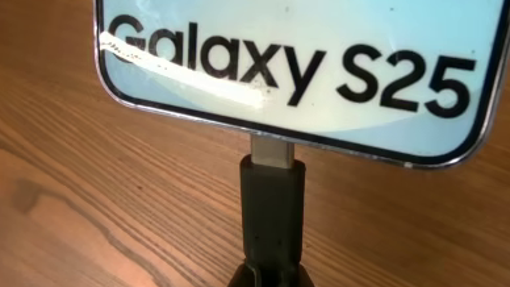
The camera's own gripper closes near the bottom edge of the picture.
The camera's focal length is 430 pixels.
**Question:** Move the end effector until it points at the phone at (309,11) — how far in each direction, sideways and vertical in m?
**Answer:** 0.006 m right / 0.060 m up

